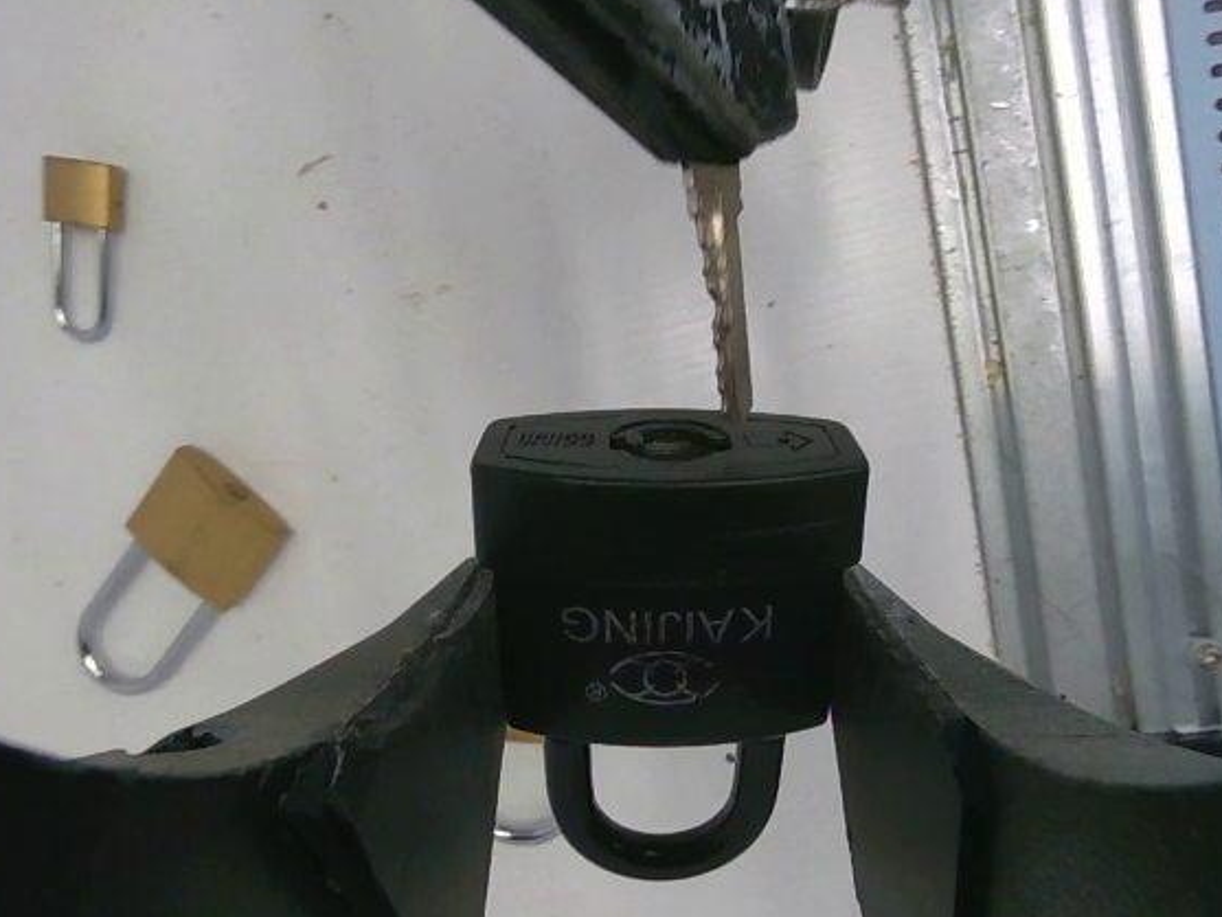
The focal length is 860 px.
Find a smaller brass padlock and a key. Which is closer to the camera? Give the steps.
Smaller brass padlock: pixel (198, 523), depth ≈ 35.3 cm
Key: pixel (714, 187), depth ≈ 11.5 cm
Compare the depths: 11.5 < 35.3
Closer to the camera: key
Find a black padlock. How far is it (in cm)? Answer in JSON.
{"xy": [665, 549], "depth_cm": 12.0}
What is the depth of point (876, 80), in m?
0.313
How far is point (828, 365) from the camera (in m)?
0.328
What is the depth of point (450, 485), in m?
0.354
